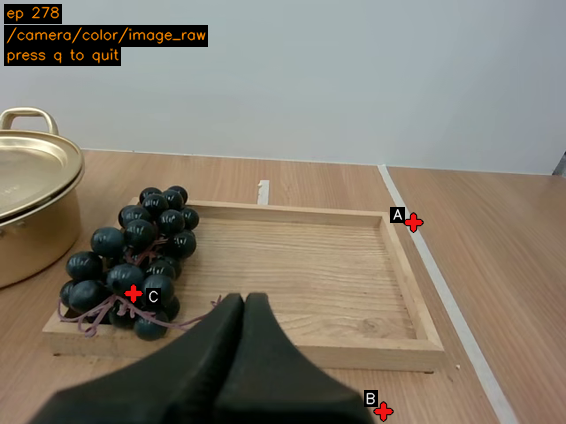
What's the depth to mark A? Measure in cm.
38.3cm.
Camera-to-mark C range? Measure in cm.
21.0cm.
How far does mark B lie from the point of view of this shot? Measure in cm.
21.2cm.
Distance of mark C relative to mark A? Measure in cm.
29.6cm.
